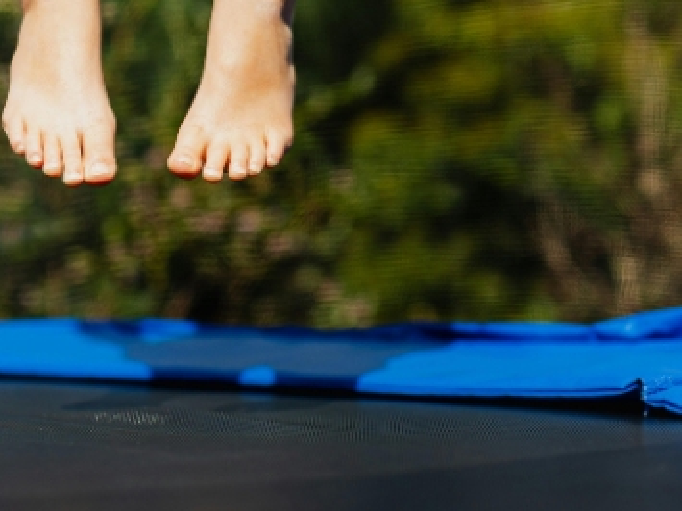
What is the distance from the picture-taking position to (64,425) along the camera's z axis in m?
1.32

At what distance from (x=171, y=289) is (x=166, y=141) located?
0.29 m

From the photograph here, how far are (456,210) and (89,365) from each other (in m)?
0.99

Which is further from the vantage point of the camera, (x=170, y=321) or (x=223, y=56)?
(x=170, y=321)

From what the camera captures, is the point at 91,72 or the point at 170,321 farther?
the point at 170,321

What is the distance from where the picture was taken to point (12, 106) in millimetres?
1348

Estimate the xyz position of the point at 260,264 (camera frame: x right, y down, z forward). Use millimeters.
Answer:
(-155, 16, 2731)

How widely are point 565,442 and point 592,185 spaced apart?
134 cm

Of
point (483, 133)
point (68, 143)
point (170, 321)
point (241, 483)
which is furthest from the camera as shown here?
point (483, 133)

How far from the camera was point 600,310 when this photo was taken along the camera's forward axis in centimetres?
249

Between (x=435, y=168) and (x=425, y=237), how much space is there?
0.42ft

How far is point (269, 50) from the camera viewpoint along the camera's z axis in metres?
1.37

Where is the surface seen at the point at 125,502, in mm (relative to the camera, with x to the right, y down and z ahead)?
(-139, 159, 931)

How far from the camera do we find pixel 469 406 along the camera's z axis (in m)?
1.47

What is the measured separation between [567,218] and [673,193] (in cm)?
19

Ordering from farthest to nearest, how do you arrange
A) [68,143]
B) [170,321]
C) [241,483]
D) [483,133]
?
[483,133], [170,321], [68,143], [241,483]

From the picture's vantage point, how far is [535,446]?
1.18 m

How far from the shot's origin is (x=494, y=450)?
1.16 metres

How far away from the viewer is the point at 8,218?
2.79 meters

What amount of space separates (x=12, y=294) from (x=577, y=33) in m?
1.20

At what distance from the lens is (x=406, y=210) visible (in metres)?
2.64

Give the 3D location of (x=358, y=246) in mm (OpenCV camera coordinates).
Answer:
(32, -17, 2688)

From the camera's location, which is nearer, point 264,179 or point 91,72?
point 91,72
